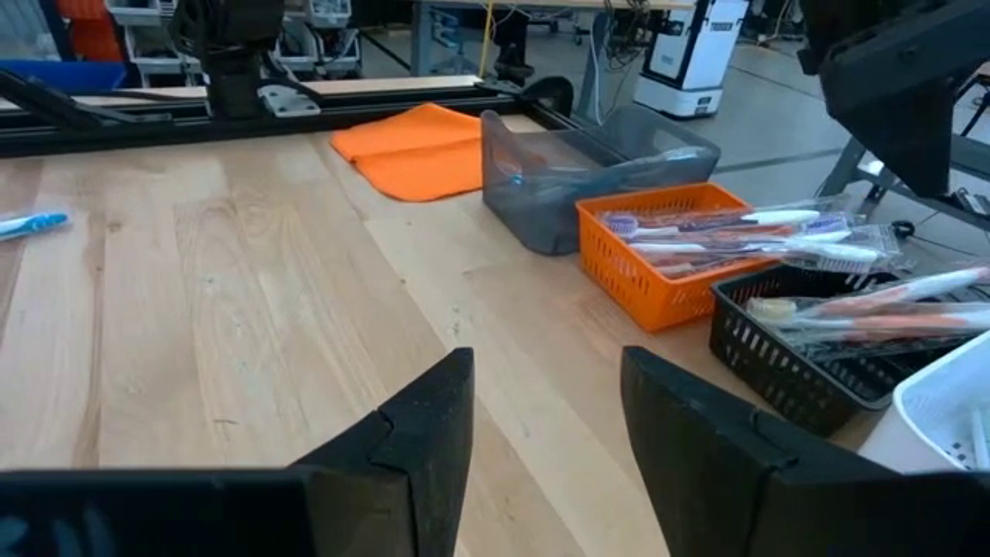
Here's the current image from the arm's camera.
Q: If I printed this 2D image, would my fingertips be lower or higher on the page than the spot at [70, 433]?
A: Higher.
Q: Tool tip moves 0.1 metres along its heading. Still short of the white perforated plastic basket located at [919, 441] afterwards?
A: No.
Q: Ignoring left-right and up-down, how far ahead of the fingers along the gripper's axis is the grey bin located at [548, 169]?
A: 0.303 metres.
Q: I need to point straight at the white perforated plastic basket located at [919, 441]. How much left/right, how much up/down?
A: 0.163 metres to the right / 0.077 metres down.
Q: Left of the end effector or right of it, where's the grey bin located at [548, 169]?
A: Right.
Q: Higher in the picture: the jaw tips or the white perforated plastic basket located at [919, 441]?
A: The jaw tips.
